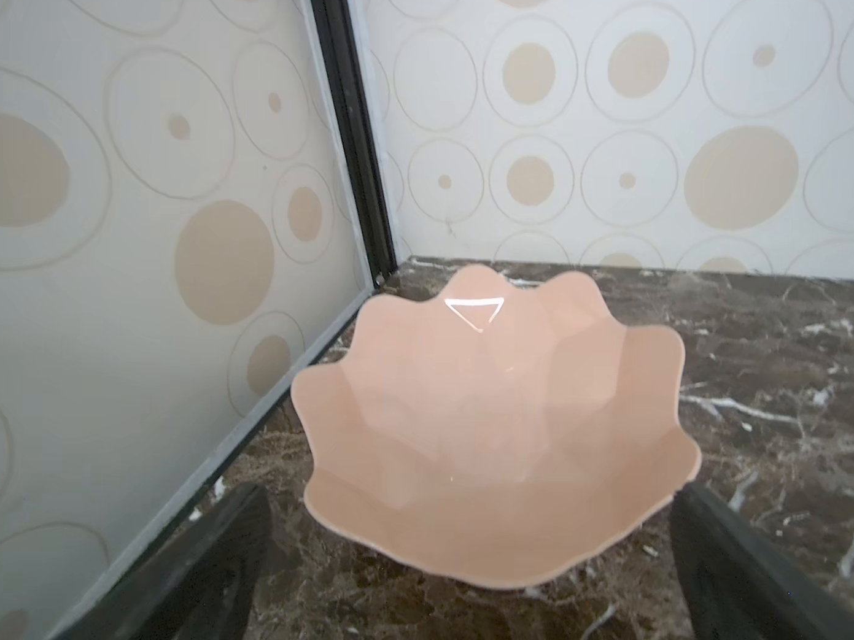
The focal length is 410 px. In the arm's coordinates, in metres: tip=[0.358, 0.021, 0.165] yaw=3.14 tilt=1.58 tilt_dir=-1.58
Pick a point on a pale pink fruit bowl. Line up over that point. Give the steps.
Pale pink fruit bowl: pixel (501, 444)
Where the gripper would land: below the picture
Gap right in the picture ≈ 0.014 m
Gap up in the picture ≈ 0.159 m
Picture right, in the arm's axes = (cos(yaw), sin(yaw)) = (cos(3.14), sin(3.14)) = (-1.000, 0.002)
Picture up, in the arm's axes = (-sin(yaw), cos(yaw)) = (-0.002, -1.000)
Move = gap right · picture right + gap up · picture up = 0.014 · (-1.000, 0.002) + 0.159 · (-0.002, -1.000) = (-0.014, -0.159) m
New position = tip + move = (0.358, 0.021) + (-0.014, -0.159) = (0.344, -0.138) m
Length of the move = √((-0.014)² + (-0.159)²) = 0.160 m
Lined up already (within 0.02 m)? 0.160 ≥ 0.02, so no
